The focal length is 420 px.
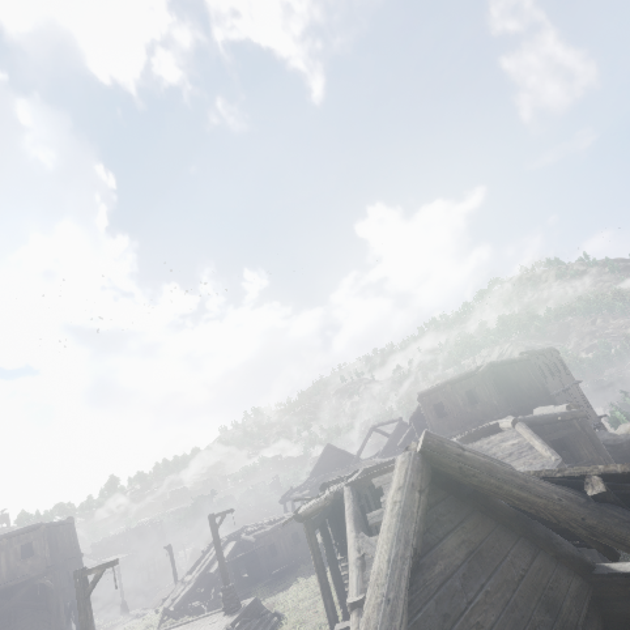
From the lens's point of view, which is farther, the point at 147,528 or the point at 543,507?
the point at 147,528

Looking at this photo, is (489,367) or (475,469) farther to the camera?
(489,367)

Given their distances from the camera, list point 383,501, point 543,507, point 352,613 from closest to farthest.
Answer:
point 543,507 → point 352,613 → point 383,501

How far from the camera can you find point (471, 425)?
1009 inches

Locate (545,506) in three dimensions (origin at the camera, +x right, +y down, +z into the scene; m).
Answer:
(2.71, 2.27, 4.95)

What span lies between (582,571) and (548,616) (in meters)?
2.09

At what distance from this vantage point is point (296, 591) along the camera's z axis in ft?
89.9

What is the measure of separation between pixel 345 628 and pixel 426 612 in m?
8.69

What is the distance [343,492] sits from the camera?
17.0m

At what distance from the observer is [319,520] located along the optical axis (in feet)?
58.5

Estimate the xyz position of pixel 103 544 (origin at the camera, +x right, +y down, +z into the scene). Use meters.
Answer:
(-35.25, 38.59, 70.71)

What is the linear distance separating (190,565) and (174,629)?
152 ft

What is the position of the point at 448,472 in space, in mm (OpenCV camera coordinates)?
(1671, 1984, 5257)

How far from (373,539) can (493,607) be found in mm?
9250

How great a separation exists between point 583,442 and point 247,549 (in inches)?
1113

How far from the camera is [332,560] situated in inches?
726

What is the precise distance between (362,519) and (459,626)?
40.1 feet

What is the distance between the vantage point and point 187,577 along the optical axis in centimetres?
3747

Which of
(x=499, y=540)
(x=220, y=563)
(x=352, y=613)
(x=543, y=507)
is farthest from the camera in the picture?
(x=220, y=563)

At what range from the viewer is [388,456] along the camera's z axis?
39950 mm

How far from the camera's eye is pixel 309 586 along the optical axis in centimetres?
2715

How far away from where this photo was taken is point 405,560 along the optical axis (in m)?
4.19
